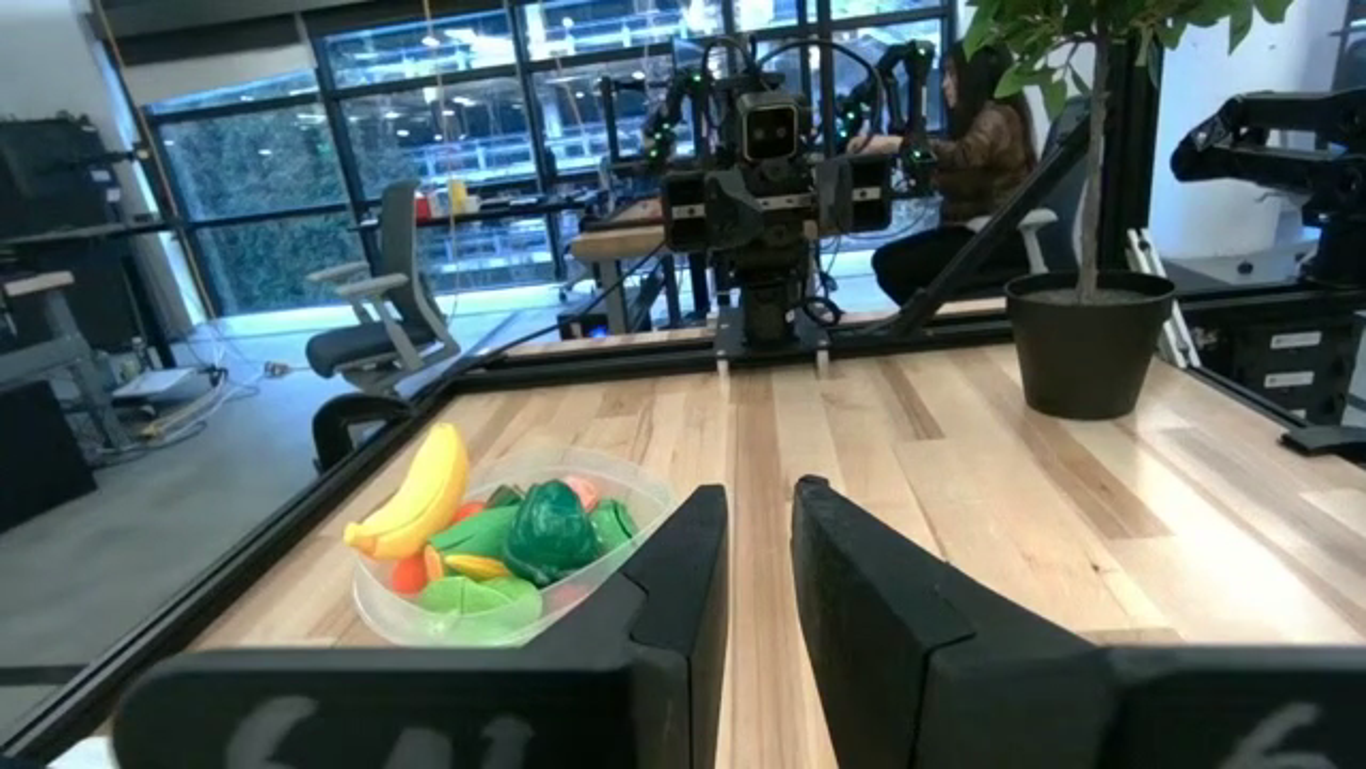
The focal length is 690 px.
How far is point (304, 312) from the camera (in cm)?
467.9
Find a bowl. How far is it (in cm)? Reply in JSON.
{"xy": [410, 626], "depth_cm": 32.8}
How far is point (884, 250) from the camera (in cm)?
255.5
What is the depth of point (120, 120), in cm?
411.5
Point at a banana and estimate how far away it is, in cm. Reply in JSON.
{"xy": [391, 535], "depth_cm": 38.0}
